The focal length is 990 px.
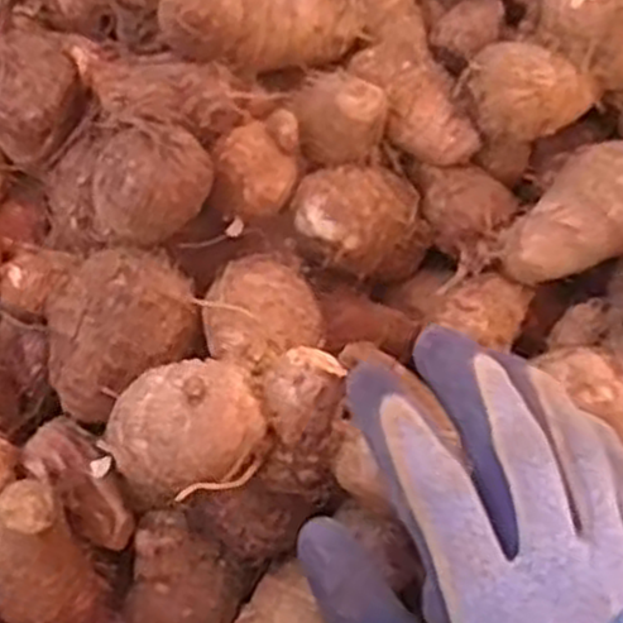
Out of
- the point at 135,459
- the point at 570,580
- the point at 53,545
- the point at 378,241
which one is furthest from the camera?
the point at 378,241

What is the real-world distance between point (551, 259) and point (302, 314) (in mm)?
106

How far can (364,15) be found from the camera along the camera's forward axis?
1.457 ft

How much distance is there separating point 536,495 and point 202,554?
0.589ft

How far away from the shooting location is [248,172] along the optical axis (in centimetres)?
40.3

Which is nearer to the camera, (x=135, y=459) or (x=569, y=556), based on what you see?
(x=569, y=556)

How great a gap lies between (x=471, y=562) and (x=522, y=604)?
0.02m

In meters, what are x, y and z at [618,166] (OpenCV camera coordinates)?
(0.125, -0.059, 0.404)

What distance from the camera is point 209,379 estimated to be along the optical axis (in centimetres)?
33.5

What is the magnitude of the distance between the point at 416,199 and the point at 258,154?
77mm

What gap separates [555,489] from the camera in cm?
28.2

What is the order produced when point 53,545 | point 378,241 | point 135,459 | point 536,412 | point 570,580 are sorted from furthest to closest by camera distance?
1. point 378,241
2. point 53,545
3. point 135,459
4. point 536,412
5. point 570,580

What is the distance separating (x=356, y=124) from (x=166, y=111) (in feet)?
0.25

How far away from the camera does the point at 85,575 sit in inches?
15.40

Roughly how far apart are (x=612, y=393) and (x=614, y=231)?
2.74 inches

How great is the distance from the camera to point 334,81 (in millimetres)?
408

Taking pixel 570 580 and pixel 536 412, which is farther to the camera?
pixel 536 412

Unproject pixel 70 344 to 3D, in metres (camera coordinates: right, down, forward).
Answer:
(-0.092, 0.013, 0.375)

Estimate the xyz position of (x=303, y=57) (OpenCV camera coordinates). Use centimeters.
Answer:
(-0.3, -11.2, 43.8)

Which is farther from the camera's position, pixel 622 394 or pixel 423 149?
pixel 423 149

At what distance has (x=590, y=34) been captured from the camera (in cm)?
39.3

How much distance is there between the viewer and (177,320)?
0.38 meters

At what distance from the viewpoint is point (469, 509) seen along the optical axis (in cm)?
27.1
